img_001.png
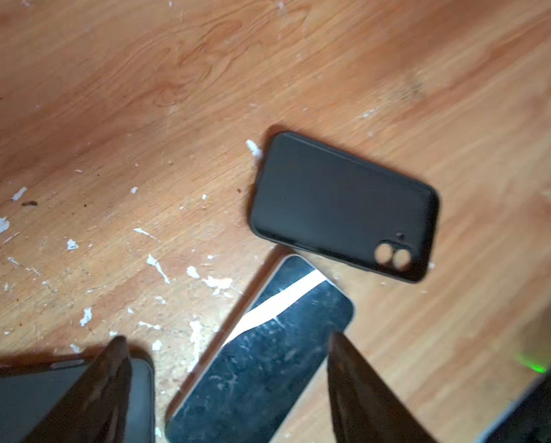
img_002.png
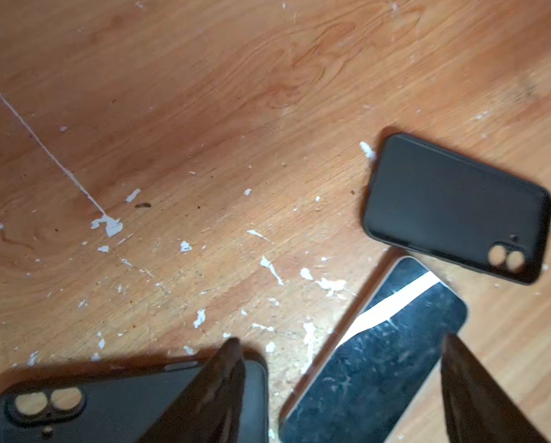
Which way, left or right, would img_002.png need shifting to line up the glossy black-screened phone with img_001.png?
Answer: Left.
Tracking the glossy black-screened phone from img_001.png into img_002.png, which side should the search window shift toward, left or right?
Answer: Right.
